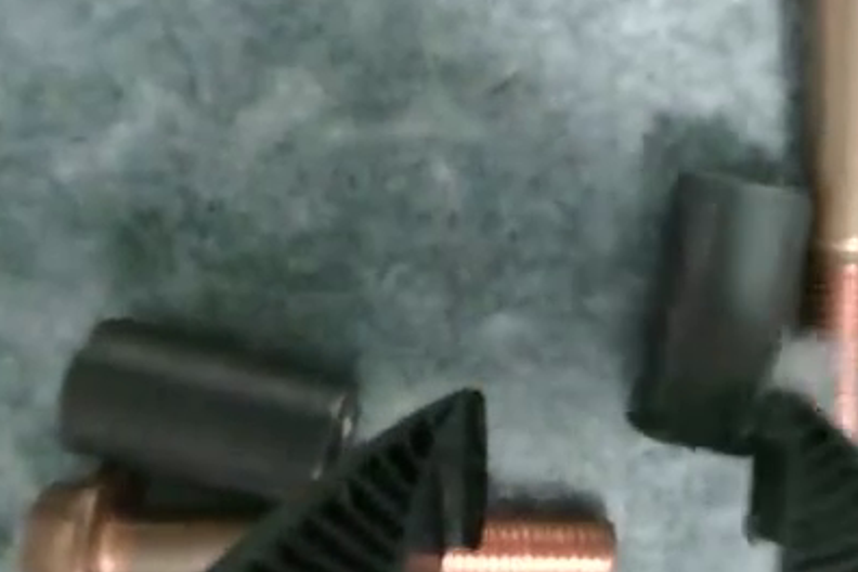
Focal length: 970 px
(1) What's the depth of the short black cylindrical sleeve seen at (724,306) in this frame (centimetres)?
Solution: Approximately 11.9 cm
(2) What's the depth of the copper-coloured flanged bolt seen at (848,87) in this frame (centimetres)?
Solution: Approximately 12.3 cm
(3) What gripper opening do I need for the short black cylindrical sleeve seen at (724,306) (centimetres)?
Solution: Approximately 1.8 cm
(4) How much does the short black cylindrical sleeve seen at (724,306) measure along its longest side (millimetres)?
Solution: Approximately 34 mm
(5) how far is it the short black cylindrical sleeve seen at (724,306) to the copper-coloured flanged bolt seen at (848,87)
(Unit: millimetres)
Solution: Approximately 32 mm
